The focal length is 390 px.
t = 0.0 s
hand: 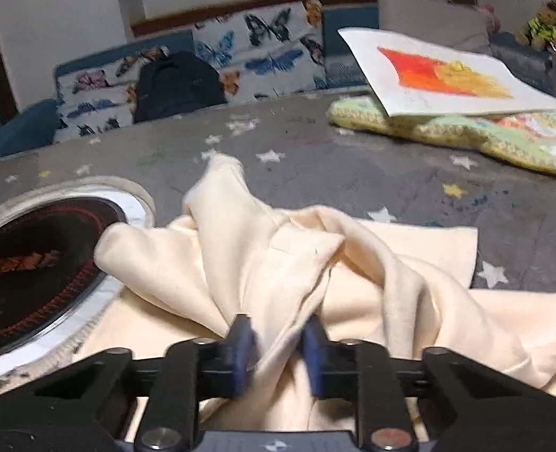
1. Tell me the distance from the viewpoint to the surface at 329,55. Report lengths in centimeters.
Around 175.2 cm.
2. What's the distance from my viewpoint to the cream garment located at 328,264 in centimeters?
16.5 cm from the camera.
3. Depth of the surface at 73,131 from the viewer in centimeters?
It's about 158.7 cm away.
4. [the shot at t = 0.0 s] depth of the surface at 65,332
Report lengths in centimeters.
I'd estimate 23.0 cm.
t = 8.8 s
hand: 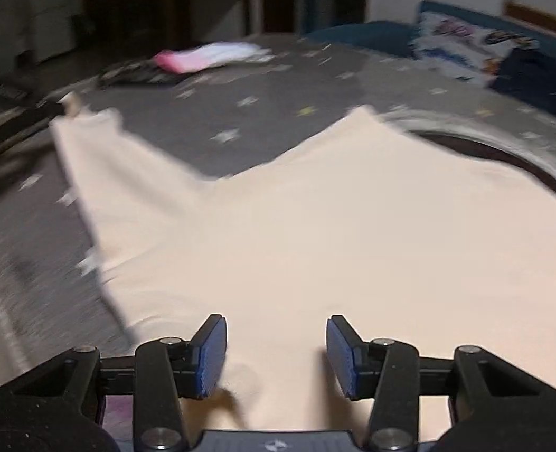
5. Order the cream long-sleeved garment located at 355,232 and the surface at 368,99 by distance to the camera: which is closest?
I'd say the cream long-sleeved garment located at 355,232.
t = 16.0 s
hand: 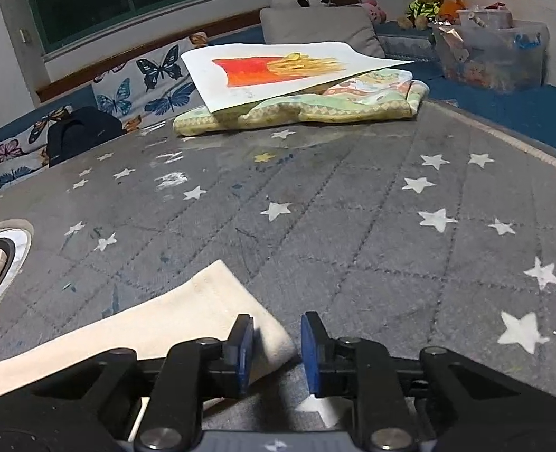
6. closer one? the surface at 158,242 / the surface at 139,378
The surface at 139,378 is nearer the lens.
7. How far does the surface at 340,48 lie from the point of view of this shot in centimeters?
Its depth is about 61.1 cm.
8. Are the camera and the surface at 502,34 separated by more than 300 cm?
No.
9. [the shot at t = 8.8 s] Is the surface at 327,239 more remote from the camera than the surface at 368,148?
No.
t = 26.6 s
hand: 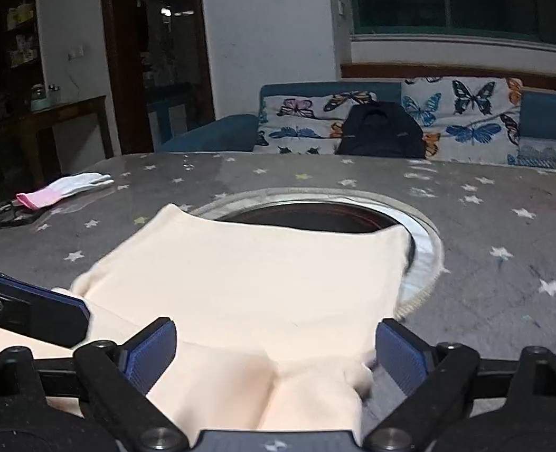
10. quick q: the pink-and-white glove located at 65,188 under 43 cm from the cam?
No.
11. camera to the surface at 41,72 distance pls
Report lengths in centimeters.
About 283.8 cm.
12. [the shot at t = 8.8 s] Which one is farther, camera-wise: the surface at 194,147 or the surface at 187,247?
My answer is the surface at 194,147.
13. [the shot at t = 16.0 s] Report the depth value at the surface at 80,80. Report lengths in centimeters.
Somewhere near 197.8 cm.
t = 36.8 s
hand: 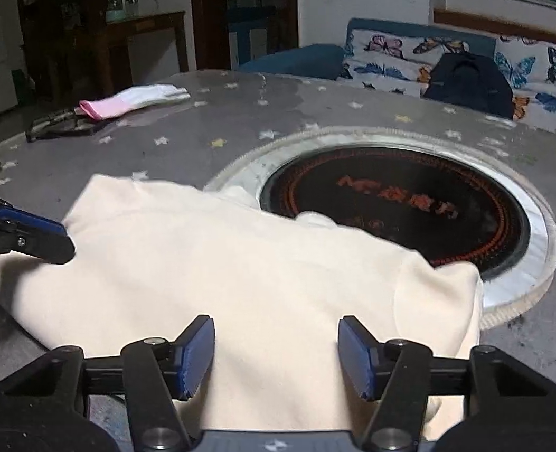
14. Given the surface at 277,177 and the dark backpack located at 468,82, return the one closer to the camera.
Should be the surface at 277,177.
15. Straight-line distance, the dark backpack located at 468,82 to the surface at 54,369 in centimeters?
Estimated: 164.0 cm.
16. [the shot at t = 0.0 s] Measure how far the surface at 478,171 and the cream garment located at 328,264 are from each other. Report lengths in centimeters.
It comes to 24.1 cm.
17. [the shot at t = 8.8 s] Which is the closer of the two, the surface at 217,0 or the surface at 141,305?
The surface at 141,305 is nearer.
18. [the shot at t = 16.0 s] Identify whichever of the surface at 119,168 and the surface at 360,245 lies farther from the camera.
It's the surface at 119,168.
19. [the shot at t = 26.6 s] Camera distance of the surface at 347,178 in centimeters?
Close to 57.3 cm.
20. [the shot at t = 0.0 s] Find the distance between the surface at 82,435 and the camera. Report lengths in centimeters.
Approximately 5.1 cm.
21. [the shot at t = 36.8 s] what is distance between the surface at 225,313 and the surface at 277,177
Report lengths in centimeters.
About 20.6 cm, straight-line.
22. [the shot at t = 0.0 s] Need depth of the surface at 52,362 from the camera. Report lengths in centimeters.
That's 20.4 cm.
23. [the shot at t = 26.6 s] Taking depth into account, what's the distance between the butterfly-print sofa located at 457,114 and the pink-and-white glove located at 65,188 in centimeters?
165.3 cm
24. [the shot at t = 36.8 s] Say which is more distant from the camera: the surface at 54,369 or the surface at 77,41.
The surface at 77,41 is further.
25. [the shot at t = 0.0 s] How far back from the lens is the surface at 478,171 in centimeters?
That's 32.8 cm.
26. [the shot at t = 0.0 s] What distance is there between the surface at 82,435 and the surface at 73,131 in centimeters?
That's roughly 184.1 cm.
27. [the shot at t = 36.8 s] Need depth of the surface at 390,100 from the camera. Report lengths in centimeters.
58.5 cm or so.
